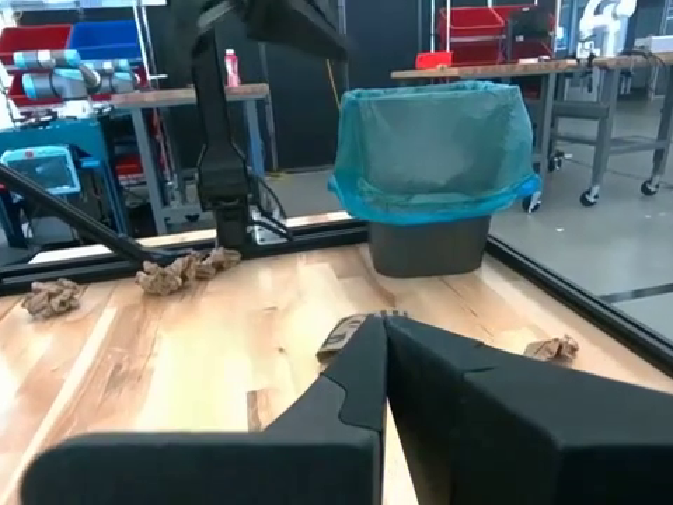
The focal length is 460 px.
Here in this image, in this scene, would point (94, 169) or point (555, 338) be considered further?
point (94, 169)

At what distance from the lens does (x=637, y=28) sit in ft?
9.67

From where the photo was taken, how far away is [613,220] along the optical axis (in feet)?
9.45

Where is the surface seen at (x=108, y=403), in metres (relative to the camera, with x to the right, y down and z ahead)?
(-0.210, 0.139, 0.416)

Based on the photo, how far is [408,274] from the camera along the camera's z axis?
611mm

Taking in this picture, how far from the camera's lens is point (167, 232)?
2.78 meters

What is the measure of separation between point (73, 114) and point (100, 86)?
22.2 cm

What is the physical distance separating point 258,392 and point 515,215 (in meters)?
3.00

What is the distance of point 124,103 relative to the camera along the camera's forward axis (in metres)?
2.46

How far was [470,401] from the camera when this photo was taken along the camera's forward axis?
61 mm

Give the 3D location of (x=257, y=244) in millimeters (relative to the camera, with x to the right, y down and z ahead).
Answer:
(-125, -12, 720)

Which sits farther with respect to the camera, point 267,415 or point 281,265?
point 281,265

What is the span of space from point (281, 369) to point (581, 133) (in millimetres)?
3843

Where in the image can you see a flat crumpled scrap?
(344,334)

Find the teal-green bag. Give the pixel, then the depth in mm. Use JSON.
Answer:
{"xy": [433, 140], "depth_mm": 526}

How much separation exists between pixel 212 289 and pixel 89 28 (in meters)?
2.87

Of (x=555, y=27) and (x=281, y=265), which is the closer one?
(x=281, y=265)

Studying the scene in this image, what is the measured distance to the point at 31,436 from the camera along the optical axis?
381mm

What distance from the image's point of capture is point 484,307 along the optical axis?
528 mm
